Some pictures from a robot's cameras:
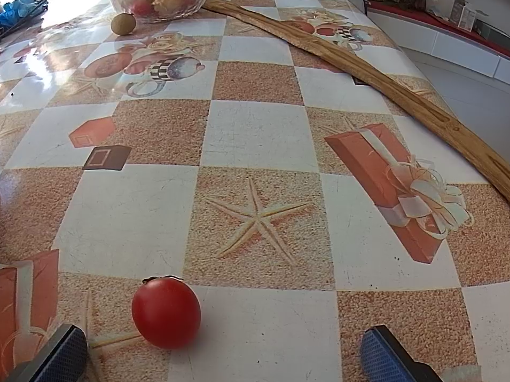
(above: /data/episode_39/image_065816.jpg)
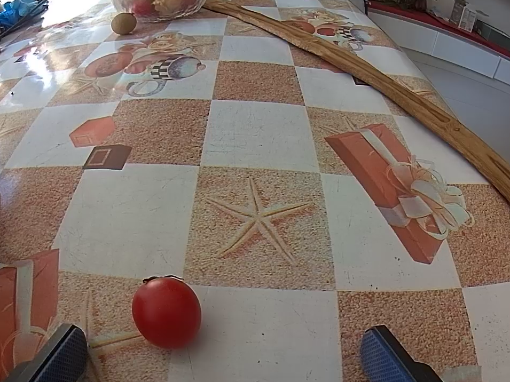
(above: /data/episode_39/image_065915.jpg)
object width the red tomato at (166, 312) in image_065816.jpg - 23 millimeters
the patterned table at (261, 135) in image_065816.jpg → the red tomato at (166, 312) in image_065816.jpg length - 120 millimeters
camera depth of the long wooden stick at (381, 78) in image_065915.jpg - 208 millimeters
